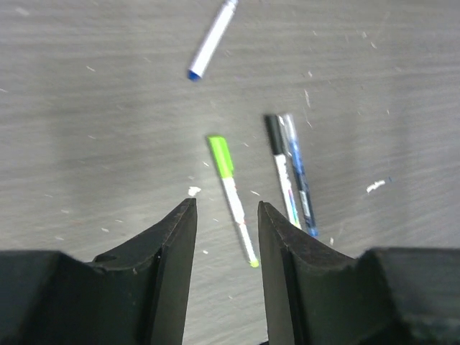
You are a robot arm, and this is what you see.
If the white pen near (x=208, y=47) were nudged slightly to the left from the camera's view, would the white pen near (x=208, y=47) and the blue-printed pen near (x=286, y=120) end up further apart or closer together?
[A] further apart [B] closer together
Answer: A
Sorting the blue-printed pen near (x=286, y=120) and the white pen near (x=208, y=47) by pixel x in descending order, which comes first, the blue-printed pen near (x=286, y=120) or the white pen near (x=208, y=47)?
[A] the white pen [B] the blue-printed pen
Answer: B
